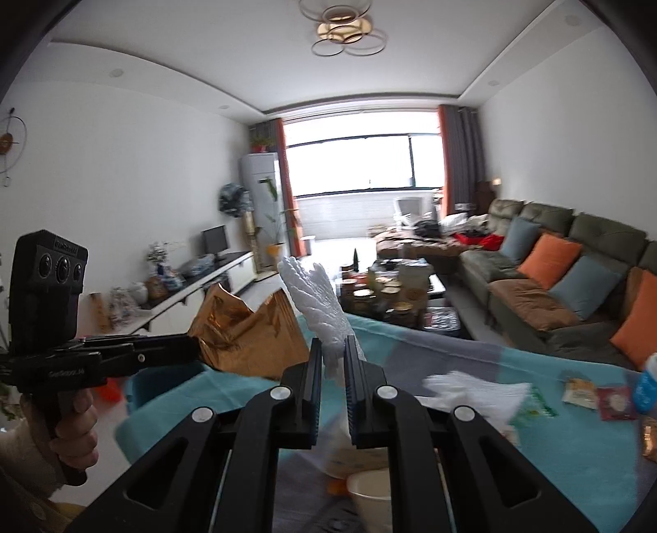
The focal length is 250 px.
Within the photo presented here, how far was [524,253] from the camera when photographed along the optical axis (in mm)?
1604

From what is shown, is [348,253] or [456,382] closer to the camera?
[456,382]

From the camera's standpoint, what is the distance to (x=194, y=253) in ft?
7.97

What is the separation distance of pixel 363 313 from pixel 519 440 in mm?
1005

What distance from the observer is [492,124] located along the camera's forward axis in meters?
2.43

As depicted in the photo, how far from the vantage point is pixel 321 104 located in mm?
2940

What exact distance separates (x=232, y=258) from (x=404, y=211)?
2646mm

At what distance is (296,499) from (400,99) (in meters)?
3.97

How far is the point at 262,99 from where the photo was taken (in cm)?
260.5

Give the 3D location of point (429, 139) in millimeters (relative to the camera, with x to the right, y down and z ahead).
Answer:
(1901, -2780, 4007)

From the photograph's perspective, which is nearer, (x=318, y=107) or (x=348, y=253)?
(x=318, y=107)

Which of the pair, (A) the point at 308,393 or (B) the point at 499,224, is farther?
(B) the point at 499,224

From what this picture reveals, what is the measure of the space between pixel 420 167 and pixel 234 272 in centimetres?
384.9

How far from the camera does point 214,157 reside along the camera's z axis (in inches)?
106.46

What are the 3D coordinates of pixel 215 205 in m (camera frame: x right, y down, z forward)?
(-1.433, -0.980, 2.795)

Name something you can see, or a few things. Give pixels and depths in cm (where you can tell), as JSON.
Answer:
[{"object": "long green sofa", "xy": [575, 263]}, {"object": "low white cabinet", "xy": [197, 283], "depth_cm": 204.5}, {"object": "tv", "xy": [214, 241], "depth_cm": 269.9}, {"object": "wide window", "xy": [357, 169]}, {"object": "ring ceiling lamp", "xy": [345, 32]}, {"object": "crowded coffee table", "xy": [394, 294], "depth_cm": 107.6}]

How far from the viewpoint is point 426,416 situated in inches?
2.83

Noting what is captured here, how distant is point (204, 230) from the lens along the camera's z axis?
2.61 m
